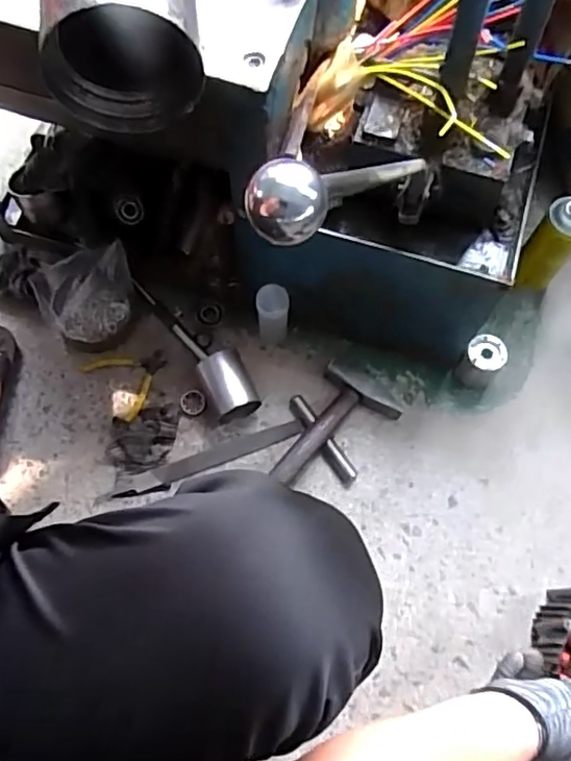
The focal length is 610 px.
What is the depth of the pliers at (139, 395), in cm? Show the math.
Opposite edges: (81, 367), (164, 367)
True span across the view ≈ 12.0 cm
Apparent span = 164 − 81 = 83 px
Depth = focal length × true span ÷ apparent span = 610 × 12.0 ÷ 83 = 88.2 cm
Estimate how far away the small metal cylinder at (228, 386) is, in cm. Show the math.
Opposite edges: (213, 353), (241, 418)
True span across the view ≈ 10.1 cm
Apparent span = √((241 − 213)² + (418 − 353)²) = 71 px
Depth = focal length × true span ÷ apparent span = 610 × 10.1 ÷ 71 = 86.8 cm
